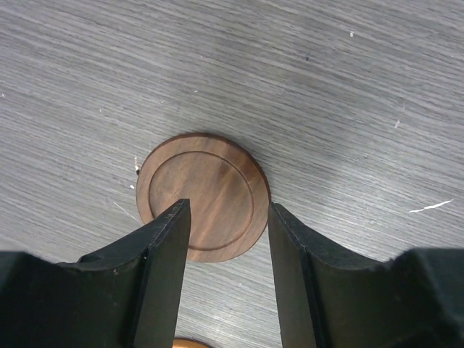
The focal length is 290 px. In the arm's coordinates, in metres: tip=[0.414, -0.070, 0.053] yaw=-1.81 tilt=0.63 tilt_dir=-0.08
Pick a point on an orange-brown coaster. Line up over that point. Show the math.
Orange-brown coaster: pixel (204, 168)
Going straight down, the gripper lands at: (233, 190)
Offset right in the picture ≈ -0.019 m
Offset up in the picture ≈ 0.013 m
Picture right, in the arm's axes = (cos(yaw), sin(yaw)) = (cos(-1.81), sin(-1.81)) = (-0.237, -0.972)
Picture up, in the arm's axes = (-sin(yaw), cos(yaw)) = (0.972, -0.237)
Move = offset right × picture right + offset up × picture up = -0.019 × (-0.237, -0.972) + 0.013 × (0.972, -0.237) = (0.017, 0.015) m
Target = tip + move = (0.414, -0.070) + (0.017, 0.015) = (0.431, -0.055) m
Length of the move = √(0.017² + 0.015²) = 0.023 m
Already lined up (within 0.02 m)? 0.023 ≥ 0.02, so no
